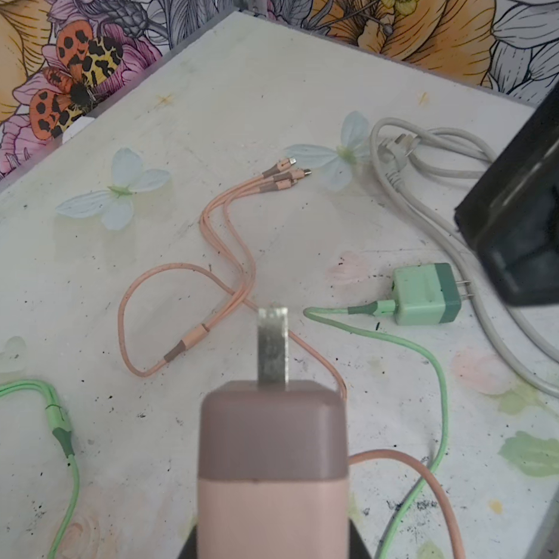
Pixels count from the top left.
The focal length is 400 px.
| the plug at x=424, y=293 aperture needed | 5.0cm |
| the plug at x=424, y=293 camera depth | 30.7cm |
